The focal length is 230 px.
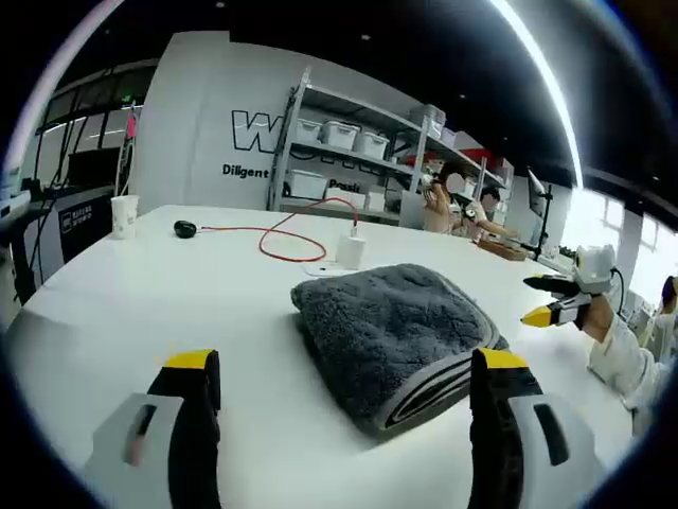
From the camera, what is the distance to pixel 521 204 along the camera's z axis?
3088 millimetres

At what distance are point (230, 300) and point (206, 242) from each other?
24.3cm

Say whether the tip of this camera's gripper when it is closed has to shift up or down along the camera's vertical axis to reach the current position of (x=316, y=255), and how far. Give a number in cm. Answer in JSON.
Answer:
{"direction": "up", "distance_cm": 5.0}

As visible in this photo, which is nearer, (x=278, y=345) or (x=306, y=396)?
(x=306, y=396)

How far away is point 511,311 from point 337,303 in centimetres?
32.9

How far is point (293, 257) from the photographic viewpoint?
0.405m

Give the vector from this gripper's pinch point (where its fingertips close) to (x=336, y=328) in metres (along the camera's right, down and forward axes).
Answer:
(-0.003, 0.002, 0.031)

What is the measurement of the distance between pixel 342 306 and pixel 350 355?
4.0 centimetres

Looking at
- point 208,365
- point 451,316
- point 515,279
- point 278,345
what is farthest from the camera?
point 515,279

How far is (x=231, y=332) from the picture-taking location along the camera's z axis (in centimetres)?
18.2

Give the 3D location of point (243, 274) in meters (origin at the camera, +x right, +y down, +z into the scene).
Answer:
(-0.147, 0.028, 0.303)

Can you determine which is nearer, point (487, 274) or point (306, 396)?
point (306, 396)

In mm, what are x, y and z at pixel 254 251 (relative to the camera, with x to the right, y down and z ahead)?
(-168, -6, 399)

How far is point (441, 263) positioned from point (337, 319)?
440mm

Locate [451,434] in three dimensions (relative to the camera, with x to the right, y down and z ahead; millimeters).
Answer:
(75, 125, 105)

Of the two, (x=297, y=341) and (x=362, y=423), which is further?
(x=297, y=341)

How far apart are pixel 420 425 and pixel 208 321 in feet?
0.676

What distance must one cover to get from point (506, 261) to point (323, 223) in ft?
2.397

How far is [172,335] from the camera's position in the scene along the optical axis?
0.493 ft

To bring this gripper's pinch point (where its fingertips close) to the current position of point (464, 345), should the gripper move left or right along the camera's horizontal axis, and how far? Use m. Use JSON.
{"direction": "right", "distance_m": 0.086}

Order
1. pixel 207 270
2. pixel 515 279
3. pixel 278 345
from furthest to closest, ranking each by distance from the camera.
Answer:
1. pixel 515 279
2. pixel 207 270
3. pixel 278 345

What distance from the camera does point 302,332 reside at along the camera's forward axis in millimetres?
206

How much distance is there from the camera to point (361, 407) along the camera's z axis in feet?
0.373

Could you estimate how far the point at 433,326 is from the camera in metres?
0.147

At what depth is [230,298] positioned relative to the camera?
0.774 feet

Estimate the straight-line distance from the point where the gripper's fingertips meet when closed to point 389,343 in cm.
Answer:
3.4

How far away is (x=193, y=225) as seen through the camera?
414mm
